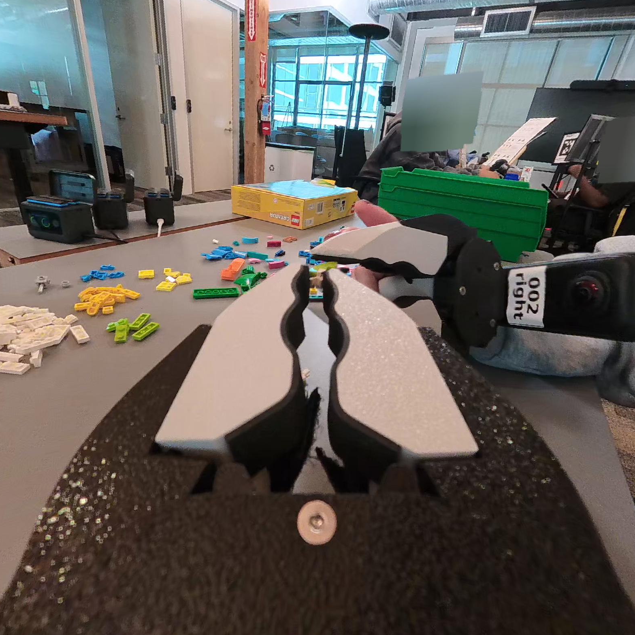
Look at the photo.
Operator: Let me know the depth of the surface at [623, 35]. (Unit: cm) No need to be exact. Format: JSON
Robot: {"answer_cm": 439}
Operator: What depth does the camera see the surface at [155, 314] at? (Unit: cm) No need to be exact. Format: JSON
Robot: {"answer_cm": 31}
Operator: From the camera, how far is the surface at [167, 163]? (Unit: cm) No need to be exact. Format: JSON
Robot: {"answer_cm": 417}
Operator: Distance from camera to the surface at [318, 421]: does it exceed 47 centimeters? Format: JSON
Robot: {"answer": false}
